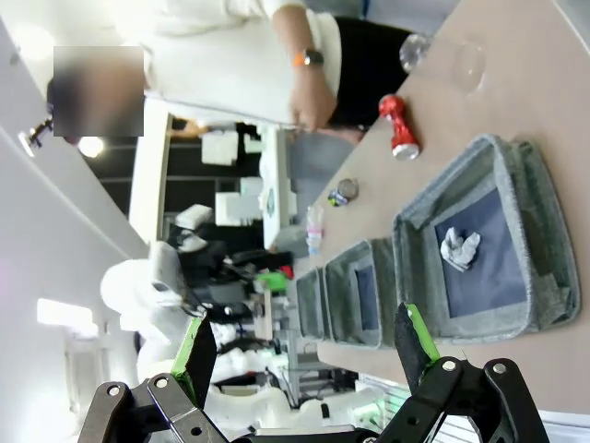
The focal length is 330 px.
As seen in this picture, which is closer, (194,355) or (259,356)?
(194,355)

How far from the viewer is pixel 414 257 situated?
21.74 inches

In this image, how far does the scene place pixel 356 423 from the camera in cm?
97.1

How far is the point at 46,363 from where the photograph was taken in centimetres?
188.5

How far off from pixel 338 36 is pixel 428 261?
21.62 inches

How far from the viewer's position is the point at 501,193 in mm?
321

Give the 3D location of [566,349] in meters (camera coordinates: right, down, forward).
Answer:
(0.309, 0.137, 0.270)

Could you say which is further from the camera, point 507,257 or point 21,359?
point 21,359

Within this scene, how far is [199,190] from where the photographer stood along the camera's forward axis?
6.588 metres

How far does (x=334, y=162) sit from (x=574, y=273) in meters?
3.593

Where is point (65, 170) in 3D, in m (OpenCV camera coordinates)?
(-2.034, -0.518, 2.504)

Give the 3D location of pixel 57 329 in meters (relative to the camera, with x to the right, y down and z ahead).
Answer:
(-1.909, 0.816, 2.169)

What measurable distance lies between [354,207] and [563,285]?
0.650 m

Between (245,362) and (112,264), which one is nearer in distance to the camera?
(245,362)

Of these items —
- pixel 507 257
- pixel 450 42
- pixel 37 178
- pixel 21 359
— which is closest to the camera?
pixel 507 257

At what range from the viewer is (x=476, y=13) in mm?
385

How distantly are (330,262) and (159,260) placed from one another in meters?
0.504

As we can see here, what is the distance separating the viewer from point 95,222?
10.574ft

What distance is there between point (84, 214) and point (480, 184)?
3460 mm

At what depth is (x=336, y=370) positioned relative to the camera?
263.2cm

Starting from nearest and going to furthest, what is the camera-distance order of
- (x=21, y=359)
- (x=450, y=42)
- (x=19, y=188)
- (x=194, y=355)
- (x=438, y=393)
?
1. (x=438, y=393)
2. (x=194, y=355)
3. (x=450, y=42)
4. (x=21, y=359)
5. (x=19, y=188)

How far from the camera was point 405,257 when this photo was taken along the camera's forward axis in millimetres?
546

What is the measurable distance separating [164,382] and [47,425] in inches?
106.66
